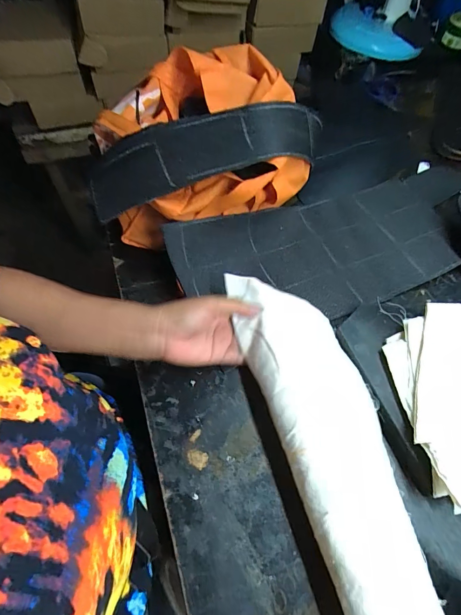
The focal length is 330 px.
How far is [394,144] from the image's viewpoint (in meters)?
0.615

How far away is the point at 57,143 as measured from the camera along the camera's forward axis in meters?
1.049

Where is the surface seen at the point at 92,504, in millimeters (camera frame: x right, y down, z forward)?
(-107, 153, 259)

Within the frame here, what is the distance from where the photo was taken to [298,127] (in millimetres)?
424

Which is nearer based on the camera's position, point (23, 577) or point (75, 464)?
point (23, 577)

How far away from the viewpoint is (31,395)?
23.1 centimetres

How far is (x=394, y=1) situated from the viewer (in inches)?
37.60

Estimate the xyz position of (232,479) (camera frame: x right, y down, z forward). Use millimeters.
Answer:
(2, 179, 349)

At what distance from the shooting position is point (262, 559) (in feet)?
1.038

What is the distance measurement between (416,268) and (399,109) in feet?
1.194

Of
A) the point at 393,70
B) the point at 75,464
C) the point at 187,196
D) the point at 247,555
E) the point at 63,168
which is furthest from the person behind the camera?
the point at 63,168

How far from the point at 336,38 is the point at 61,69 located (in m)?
0.797

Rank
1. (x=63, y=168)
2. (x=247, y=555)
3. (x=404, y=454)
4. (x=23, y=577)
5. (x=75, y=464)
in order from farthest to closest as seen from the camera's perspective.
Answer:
1. (x=63, y=168)
2. (x=404, y=454)
3. (x=247, y=555)
4. (x=75, y=464)
5. (x=23, y=577)

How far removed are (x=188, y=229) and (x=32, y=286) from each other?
0.193m

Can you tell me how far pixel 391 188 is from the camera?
568mm

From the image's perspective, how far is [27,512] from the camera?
0.201 metres

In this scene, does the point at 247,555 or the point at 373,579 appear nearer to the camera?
the point at 373,579

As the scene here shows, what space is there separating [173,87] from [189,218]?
17.9 cm

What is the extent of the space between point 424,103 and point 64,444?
2.750 feet

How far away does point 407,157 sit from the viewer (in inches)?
23.90

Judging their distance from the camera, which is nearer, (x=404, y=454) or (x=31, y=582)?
(x=31, y=582)

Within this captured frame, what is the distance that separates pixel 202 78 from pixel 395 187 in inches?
14.13

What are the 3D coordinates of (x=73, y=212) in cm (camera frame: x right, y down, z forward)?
(-59.2, -35.7, 126.1)
